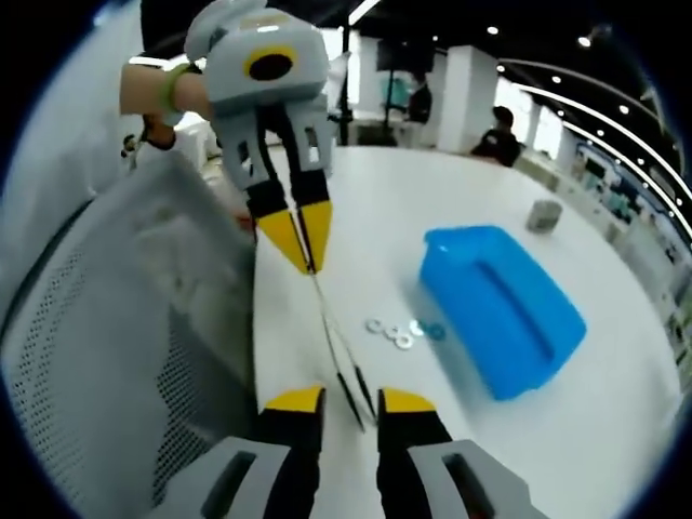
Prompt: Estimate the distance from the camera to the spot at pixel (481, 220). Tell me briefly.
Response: It's about 361 mm away.

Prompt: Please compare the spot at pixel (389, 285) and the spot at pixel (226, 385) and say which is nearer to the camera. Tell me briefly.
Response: That's the spot at pixel (226, 385).

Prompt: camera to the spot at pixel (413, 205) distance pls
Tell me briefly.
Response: That's 369 mm.

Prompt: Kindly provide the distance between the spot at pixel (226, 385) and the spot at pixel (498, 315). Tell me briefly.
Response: The distance is about 268 mm.

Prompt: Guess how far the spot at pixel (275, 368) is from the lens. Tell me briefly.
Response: About 160 mm.

